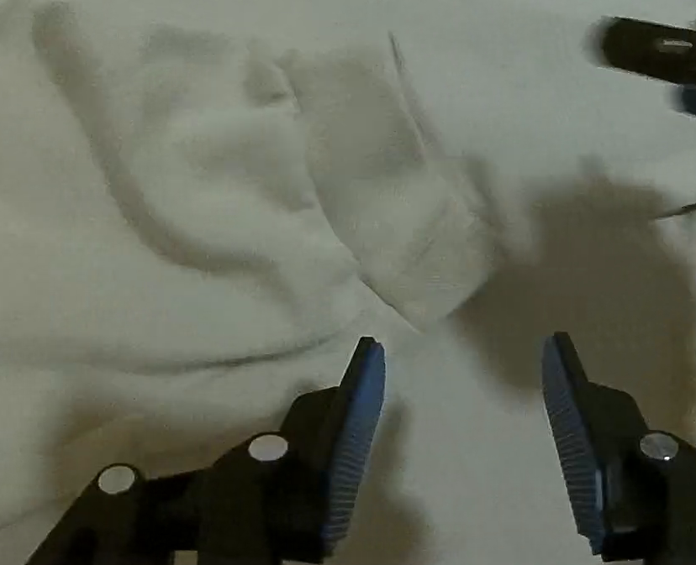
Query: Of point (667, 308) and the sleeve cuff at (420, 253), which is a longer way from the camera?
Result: Point (667, 308).
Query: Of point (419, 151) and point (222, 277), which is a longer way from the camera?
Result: Point (419, 151).
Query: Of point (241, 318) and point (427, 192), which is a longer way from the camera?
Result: Point (427, 192).
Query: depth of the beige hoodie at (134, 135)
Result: Approx. 17.1 centimeters.
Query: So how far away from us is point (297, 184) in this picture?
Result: Approx. 19.0 centimeters.
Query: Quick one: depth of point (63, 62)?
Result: Approx. 17.1 centimeters.
